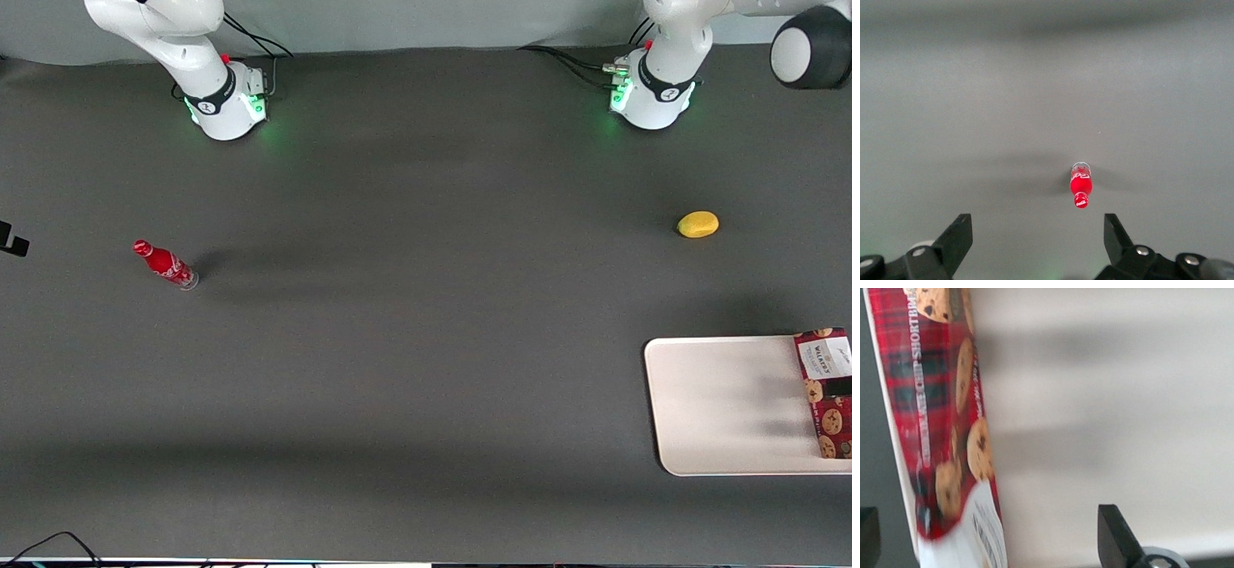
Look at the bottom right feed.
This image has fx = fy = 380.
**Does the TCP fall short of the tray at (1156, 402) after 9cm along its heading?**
yep

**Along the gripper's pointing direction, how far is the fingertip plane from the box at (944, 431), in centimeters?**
4.1cm

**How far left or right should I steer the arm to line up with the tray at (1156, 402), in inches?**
right: 4.8in

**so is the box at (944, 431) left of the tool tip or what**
yep

